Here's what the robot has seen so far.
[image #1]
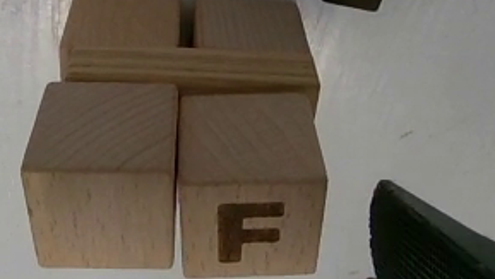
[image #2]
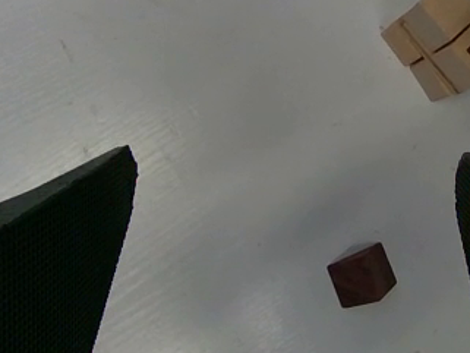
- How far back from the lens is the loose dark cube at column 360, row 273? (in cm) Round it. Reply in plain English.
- From the lens, the loose dark cube at column 360, row 273 is about 37 centimetres away.
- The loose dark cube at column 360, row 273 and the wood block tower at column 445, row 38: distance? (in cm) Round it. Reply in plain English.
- Between the loose dark cube at column 360, row 273 and the wood block tower at column 445, row 38, the distance is 16 centimetres.
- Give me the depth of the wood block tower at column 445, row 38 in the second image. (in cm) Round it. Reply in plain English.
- The wood block tower at column 445, row 38 in the second image lies at roughly 34 centimetres from the camera.
